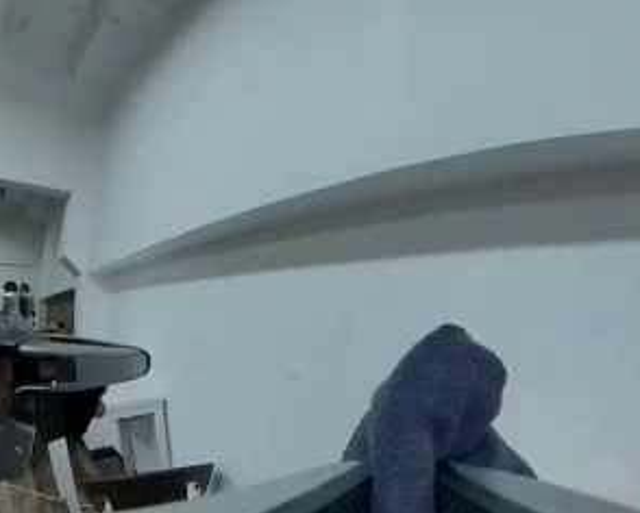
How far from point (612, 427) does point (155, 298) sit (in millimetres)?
1986

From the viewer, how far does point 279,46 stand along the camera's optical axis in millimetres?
1012

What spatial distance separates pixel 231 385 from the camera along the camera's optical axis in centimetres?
121.6

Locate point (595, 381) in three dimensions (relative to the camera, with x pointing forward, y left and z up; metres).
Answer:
(0.446, -0.513, -0.230)

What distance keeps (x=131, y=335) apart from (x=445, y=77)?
2199 mm

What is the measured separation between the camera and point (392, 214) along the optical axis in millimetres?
820

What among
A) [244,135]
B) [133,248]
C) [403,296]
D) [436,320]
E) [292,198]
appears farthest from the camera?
[133,248]

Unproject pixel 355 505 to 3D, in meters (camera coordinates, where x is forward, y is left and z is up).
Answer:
(0.077, -0.007, -0.070)

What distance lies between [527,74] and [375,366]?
0.730 meters

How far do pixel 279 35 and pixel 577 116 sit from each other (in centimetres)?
95.5

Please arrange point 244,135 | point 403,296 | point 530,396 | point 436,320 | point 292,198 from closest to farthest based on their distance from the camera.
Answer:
point 530,396, point 436,320, point 403,296, point 292,198, point 244,135

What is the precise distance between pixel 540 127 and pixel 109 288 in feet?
9.350

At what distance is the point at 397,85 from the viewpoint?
0.675 m

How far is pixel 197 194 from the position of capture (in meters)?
1.195

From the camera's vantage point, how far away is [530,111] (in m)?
0.474

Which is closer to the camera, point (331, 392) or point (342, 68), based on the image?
point (342, 68)

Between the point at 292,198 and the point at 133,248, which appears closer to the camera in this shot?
the point at 292,198

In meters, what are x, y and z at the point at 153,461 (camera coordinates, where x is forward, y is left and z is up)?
(1.609, 0.988, -1.085)

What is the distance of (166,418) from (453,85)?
190.1cm

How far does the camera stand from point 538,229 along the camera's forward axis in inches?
22.50

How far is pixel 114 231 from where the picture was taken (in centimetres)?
192.3

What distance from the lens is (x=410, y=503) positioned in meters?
0.075

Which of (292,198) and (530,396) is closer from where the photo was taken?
(530,396)
